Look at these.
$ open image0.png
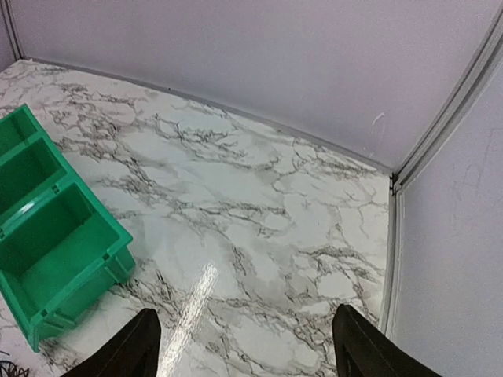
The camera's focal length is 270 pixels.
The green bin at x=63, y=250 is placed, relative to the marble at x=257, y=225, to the left in this shot.
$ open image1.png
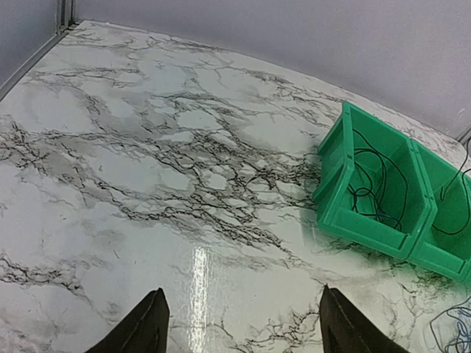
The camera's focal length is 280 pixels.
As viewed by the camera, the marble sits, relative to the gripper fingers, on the left.
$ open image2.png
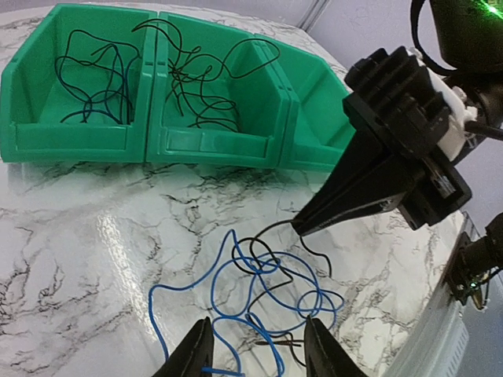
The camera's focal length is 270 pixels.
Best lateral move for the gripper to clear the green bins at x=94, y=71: right.
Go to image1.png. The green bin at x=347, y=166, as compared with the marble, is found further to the right in the image.
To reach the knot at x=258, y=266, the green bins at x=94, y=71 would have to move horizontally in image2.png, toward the right.
